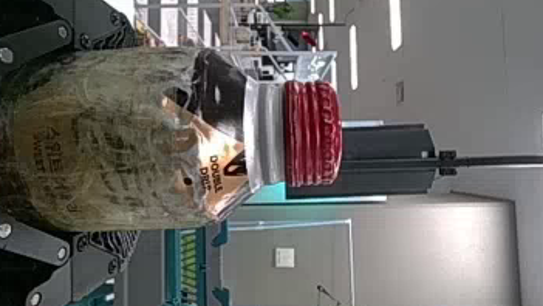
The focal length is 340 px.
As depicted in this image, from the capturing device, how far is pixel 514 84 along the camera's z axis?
2289mm

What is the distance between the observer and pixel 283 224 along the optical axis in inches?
85.37

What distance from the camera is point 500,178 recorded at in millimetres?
2407

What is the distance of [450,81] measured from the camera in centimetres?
308.0

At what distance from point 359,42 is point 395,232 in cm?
450.3

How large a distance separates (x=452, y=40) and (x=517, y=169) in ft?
4.638

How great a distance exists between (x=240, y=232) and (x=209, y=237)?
69.62 inches

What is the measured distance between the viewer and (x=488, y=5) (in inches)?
101.58

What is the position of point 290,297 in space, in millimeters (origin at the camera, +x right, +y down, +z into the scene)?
(125, 977, 2290)

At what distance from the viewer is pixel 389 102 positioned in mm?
4571

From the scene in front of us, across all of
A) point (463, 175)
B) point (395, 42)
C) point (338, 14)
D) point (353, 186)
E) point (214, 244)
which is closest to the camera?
point (214, 244)

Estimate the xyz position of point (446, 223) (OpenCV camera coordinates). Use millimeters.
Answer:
(1178, 475, 2276)

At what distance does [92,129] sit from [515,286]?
2850 millimetres

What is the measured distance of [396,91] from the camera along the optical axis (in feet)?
14.150

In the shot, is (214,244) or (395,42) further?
(395,42)

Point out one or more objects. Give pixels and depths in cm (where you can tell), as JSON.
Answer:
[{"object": "crate", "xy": [220, 299], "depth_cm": 60.9}, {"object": "red-capped bottle", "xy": [133, 136], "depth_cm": 10.8}, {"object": "red cap", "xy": [313, 135]}]

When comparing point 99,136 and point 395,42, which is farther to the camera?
point 395,42

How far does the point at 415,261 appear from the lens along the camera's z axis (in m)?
2.270
